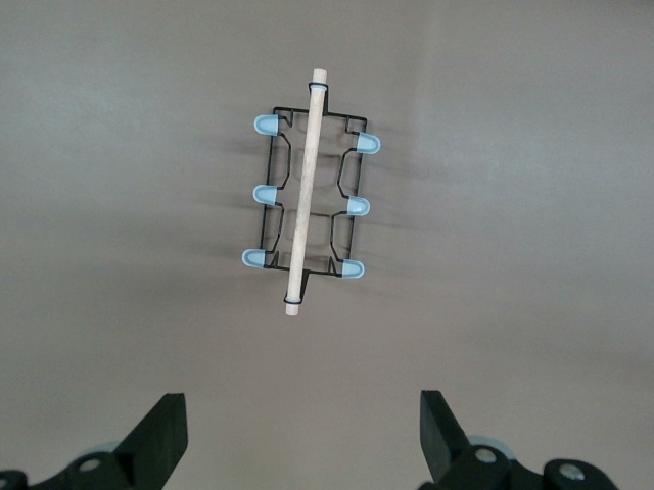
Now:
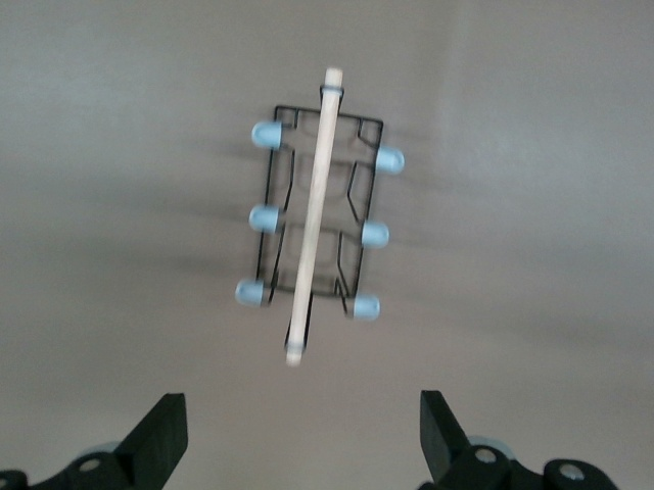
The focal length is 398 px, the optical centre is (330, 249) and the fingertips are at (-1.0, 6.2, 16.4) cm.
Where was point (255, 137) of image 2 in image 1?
[257, 127]
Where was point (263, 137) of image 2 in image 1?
[263, 127]
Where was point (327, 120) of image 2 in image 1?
[315, 110]
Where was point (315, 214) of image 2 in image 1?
[307, 187]
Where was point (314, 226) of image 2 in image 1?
[306, 197]
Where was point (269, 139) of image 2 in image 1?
[268, 128]
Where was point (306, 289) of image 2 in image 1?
[300, 252]
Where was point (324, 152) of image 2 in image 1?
[313, 136]
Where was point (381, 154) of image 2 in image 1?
[361, 139]
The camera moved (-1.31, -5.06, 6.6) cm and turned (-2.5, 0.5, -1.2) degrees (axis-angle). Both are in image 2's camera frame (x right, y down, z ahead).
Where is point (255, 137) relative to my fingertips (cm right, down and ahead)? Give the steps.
Same point in image 1: (257, 127)
Lens distortion: small
Corrected for the turn = (257, 127) rotated by (2.5, -0.5, 1.2) degrees = (255, 106)
Parallax in y = 106 - 137 = -31 px
Pixels from centre = 106 - 249 = -143 px
Depth = (focal length * move down - pixels from centre * move ahead) / parallax = (398 * (-5.06) - (-143) * 6.6) / (-31) = (-2013.88 - (-943.8)) / (-31) = -1070.08 / (-31) = 34.5 cm
Right of the camera = (x - centre x) * depth / focal length = (255 - 330) * 34.5 / 398 = -6.5 cm
Down from the camera = (y - centre y) * depth / focal length = (137 - 249) * 34.5 / 398 = -9.7 cm
Offset = (right, down, depth) - fingertips = (-6.5, -9.7, 34.5) - (-1.0, 6.2, 16.4) = (-5.5, -15.9, 18.1) cm
Between the fingers? no
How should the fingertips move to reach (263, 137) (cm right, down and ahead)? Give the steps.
Same point in image 1: (263, 127)
Lens distortion: small
Corrected for the turn = (263, 127) rotated by (2.5, -0.5, 1.2) degrees = (261, 106)
Parallax in y = 106 - 137 = -31 px
Pixels from centre = 106 - 249 = -143 px
Depth = (focal length * move down - pixels from centre * move ahead) / parallax = (398 * (-5.06) - (-143) * 6.6) / (-31) = (-2013.88 - (-943.8)) / (-31) = -1070.08 / (-31) = 34.5 cm
Right of the camera = (x - centre x) * depth / focal length = (263 - 330) * 34.5 / 398 = -5.8 cm
Down from the camera = (y - centre y) * depth / focal length = (137 - 249) * 34.5 / 398 = -9.7 cm
Offset = (right, down, depth) - fingertips = (-5.8, -9.7, 34.5) - (-1.0, 6.2, 16.4) = (-4.8, -15.9, 18.1) cm
Between the fingers? no
